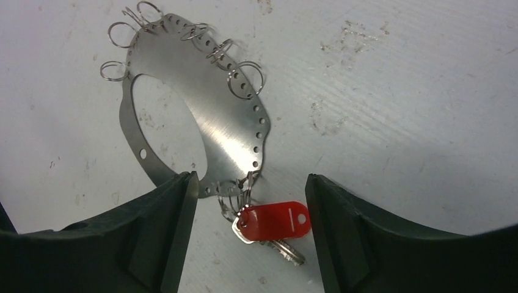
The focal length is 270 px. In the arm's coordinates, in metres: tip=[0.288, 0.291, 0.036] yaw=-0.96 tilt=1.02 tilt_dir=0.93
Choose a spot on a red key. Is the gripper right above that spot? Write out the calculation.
Red key: at (275, 221)
Going straight down, the gripper lands at: (271, 176)
Error right in the picture ~ 0.005 m
Error up in the picture ~ -0.028 m
Picture right, in the arm's axes = (cos(yaw), sin(yaw)) = (cos(-0.96), sin(-0.96)) = (0.574, -0.819)
Picture up, in the arm's axes = (-sin(yaw), cos(yaw)) = (0.819, 0.574)
Move = error right * picture right + error up * picture up = 0.005 * (0.574, -0.819) + (-0.028) * (0.819, 0.574) = (-0.020, -0.020) m
Target = tip + move = (0.288, 0.291) + (-0.020, -0.020) = (0.268, 0.271) m
Distance to move = sqrt((-0.020)**2 + (-0.020)**2) = 0.028 m
Lined up (within 0.02 m)? 0.028 >= 0.02, so no
